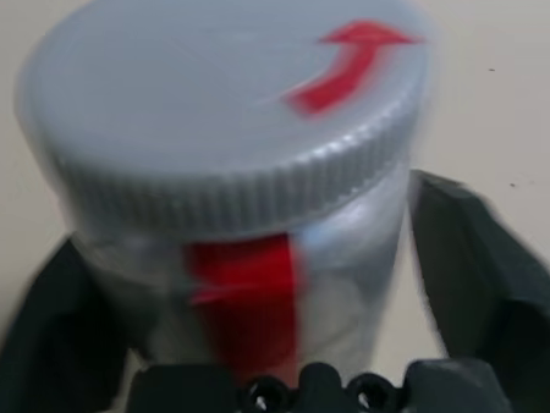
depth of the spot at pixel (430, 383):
7 centimetres
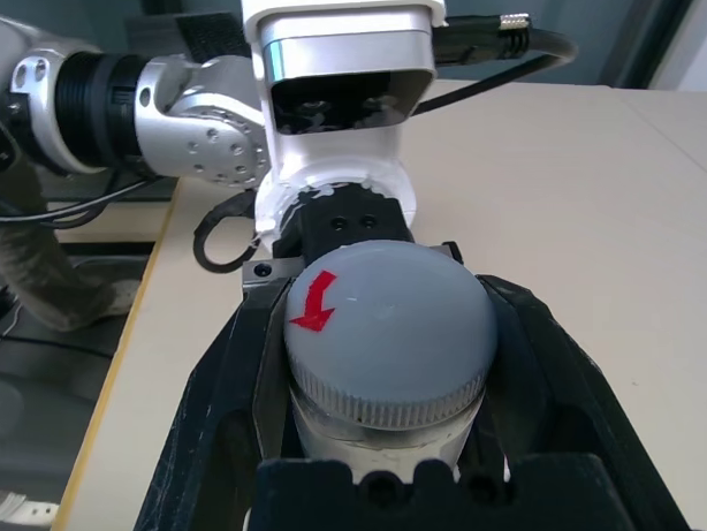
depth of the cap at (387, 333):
10 centimetres
